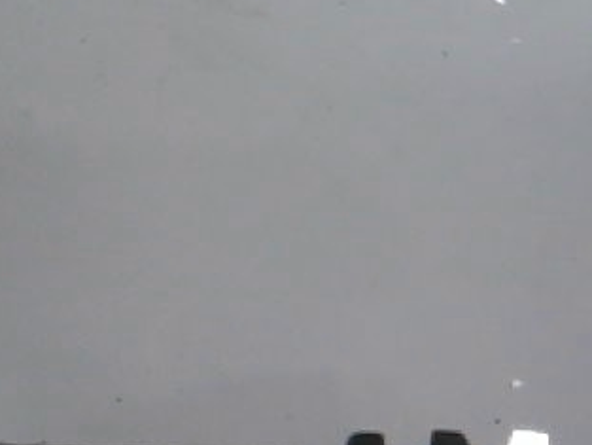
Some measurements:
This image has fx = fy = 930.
The scene depth at the point at column 275, row 141 is 16.9cm.
The estimated depth of the point at column 394, row 65 from the camera is 17.0cm.
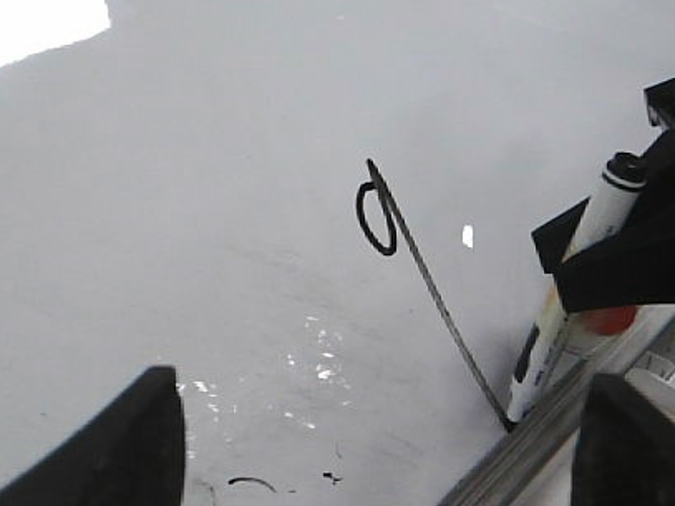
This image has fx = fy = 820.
The scene depth at the point at column 413, row 453 is 33.3cm.
The estimated depth of the point at column 33, row 29 from the camera is 29.3cm.
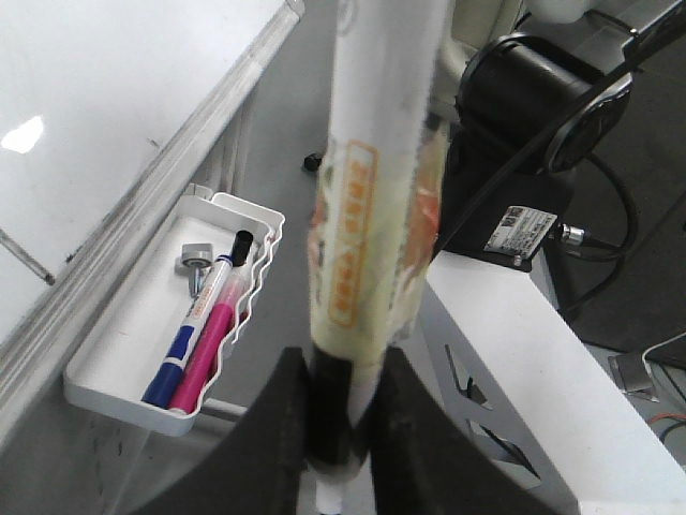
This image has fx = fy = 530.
The scene depth at the point at column 359, row 197 is 8.3cm.
The estimated depth of the point at column 397, row 158 from the camera is 8.0cm.
